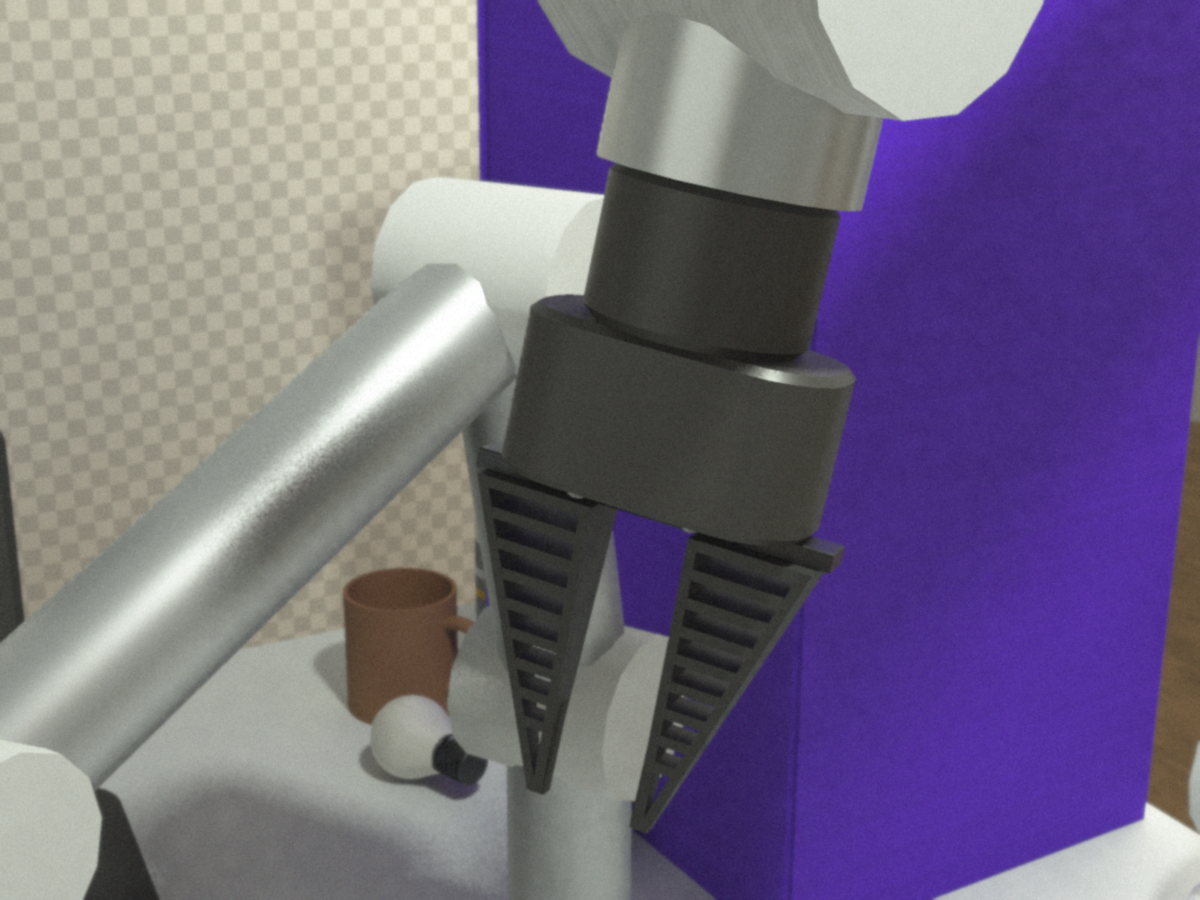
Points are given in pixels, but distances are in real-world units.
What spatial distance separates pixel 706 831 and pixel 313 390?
0.453m

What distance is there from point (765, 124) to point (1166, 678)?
2.650 meters

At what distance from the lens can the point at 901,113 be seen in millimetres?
431

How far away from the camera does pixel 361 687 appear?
46.91 inches

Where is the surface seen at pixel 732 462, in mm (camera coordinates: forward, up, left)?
(461, -3, -35)

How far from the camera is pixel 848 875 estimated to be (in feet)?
3.129

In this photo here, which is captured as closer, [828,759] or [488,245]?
[488,245]

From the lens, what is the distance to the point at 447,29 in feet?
5.046

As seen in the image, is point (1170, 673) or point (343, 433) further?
point (1170, 673)

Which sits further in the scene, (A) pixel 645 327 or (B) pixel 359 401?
(B) pixel 359 401

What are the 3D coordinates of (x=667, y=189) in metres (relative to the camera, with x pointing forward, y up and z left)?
(0.451, 0.067, -0.017)

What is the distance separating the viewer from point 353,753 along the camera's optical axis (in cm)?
115.8

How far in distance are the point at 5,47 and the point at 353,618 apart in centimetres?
55.3

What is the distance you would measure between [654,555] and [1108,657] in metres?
0.272

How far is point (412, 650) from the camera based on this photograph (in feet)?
3.855

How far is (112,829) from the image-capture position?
104.6 centimetres

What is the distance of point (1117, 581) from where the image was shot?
1006 millimetres
